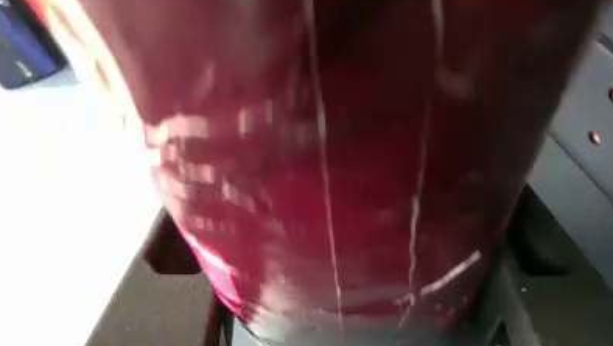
### Straight-line distance, point (595, 109) to point (35, 187) (m)?
0.265

### depth check: point (595, 109) vs point (91, 206), which is farther
point (91, 206)

### Point (19, 95) vs point (35, 187), which is nearer the lens?
point (35, 187)

### What distance separates point (67, 225) from the camera (m)?
0.249

### Tell me the distance between the camera and point (13, 173). I need it in m.
0.272

### i need the depth for point (61, 251)
I need it in m.
0.242

### I need the actual distance from point (61, 251) to point (13, 173), not the on-screen one. I need it in m.
0.063

